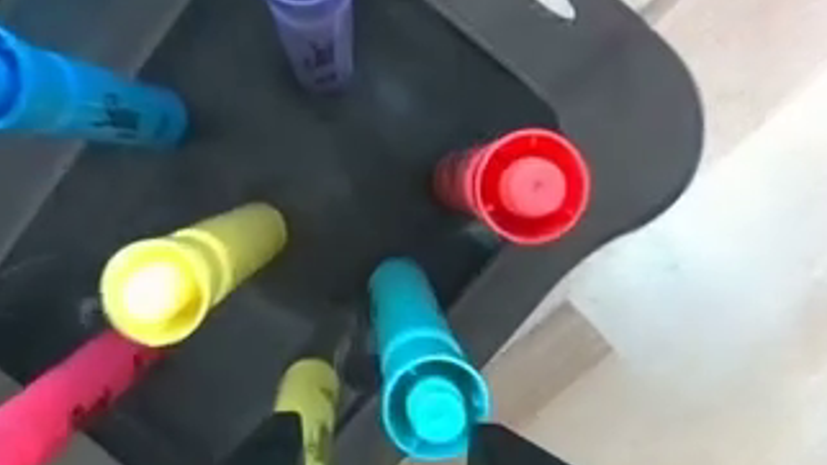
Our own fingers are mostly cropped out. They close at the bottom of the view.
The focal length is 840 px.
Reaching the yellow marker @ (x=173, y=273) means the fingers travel 35 mm left, 13 mm up and 39 mm forward.
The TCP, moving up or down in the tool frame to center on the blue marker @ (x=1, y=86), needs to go 43 mm up.
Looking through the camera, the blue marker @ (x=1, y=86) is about 139 mm away.
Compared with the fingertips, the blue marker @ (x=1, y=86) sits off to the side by 64 mm left.
